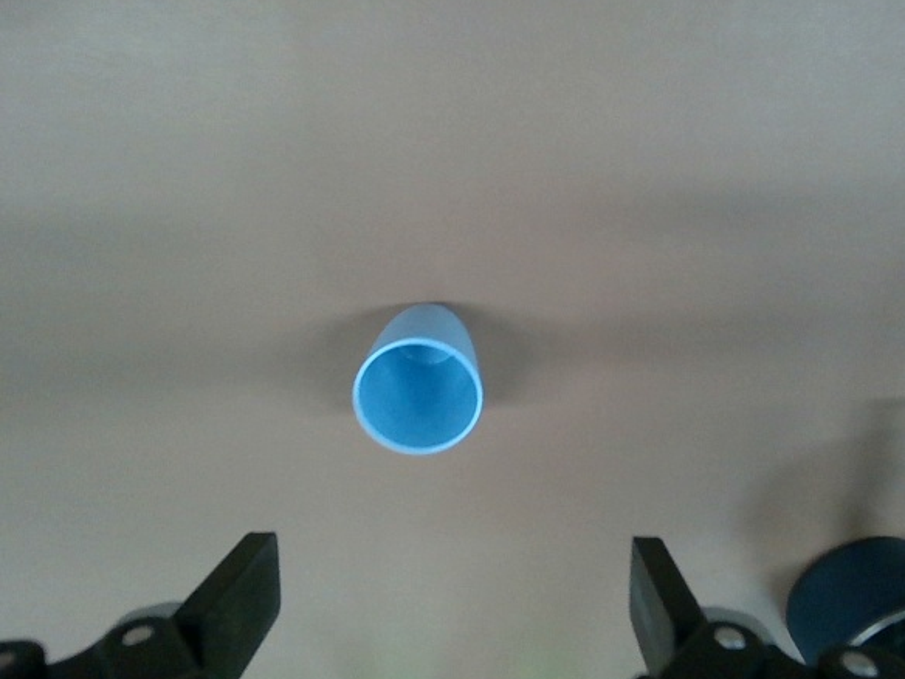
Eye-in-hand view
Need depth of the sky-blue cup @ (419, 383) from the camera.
17.7 in
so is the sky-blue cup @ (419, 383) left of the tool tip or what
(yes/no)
yes
